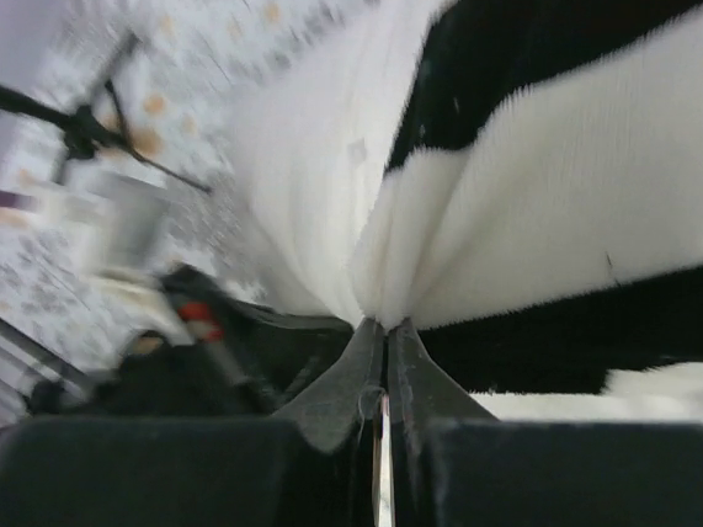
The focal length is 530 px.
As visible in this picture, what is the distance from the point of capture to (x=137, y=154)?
531 mm

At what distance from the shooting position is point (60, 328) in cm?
55.9

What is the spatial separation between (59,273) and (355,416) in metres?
0.568

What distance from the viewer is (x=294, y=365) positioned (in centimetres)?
29.9

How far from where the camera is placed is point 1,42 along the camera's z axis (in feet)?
1.942

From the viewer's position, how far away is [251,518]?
0.101 ft

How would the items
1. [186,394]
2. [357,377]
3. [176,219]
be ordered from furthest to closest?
1. [176,219]
2. [186,394]
3. [357,377]

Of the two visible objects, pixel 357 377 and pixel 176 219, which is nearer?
pixel 357 377

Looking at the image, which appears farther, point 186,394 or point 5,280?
point 5,280

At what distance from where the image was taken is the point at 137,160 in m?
0.535

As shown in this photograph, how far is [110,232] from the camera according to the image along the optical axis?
8.95 inches

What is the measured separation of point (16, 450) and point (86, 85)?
61.8cm

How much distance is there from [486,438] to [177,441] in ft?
0.063

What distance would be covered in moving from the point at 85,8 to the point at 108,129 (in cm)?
16.0

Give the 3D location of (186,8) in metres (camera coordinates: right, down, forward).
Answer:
(-0.160, -0.250, 0.529)

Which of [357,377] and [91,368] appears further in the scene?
[91,368]

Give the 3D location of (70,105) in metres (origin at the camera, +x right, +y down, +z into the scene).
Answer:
(-0.290, -0.165, 0.571)

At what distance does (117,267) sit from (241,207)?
266 millimetres

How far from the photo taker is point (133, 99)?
1.785 feet

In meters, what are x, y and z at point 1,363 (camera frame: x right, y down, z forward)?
(-0.366, 0.105, 0.583)

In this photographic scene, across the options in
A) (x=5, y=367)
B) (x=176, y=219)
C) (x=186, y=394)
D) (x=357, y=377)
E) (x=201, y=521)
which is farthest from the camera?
(x=5, y=367)

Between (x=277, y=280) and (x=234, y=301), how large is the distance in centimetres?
19.3

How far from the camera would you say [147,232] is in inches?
9.47
